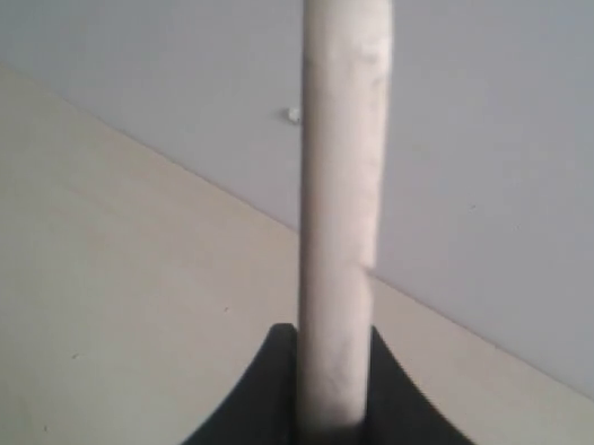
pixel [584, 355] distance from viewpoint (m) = 0.445
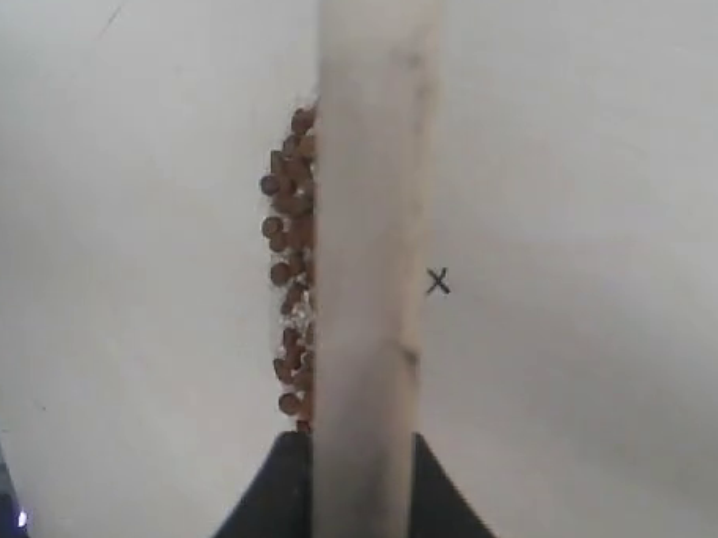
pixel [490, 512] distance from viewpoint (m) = 0.187
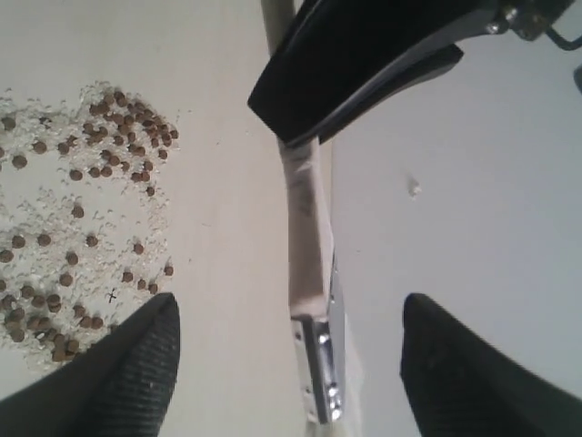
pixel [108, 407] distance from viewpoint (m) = 0.071
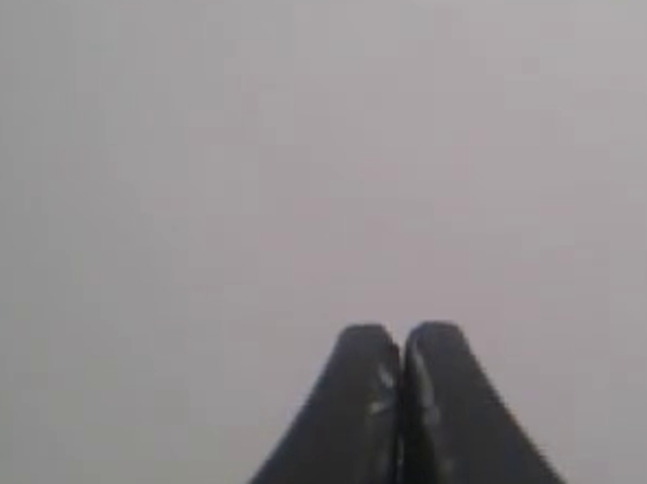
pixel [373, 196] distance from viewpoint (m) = 0.635
